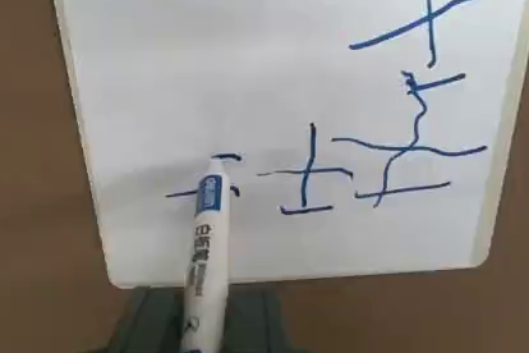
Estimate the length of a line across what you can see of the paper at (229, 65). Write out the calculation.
Physical size ≈ 21.9 cm
Endpoints: (69, 65), (524, 65)
Apparent size = 524 − 69 = 455 px
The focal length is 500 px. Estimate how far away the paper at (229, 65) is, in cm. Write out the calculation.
Distance = focal length × physical size ÷ apparent size = 500 × 21.9 ÷ 455 = 24.1 cm
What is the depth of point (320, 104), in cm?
24.4
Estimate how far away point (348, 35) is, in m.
0.230
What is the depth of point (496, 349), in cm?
32.2
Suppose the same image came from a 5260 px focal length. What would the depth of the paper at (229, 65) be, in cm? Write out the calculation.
Distance = focal length × physical size ÷ apparent size = 5260 × 21.9 ÷ 455 = 253.2 cm
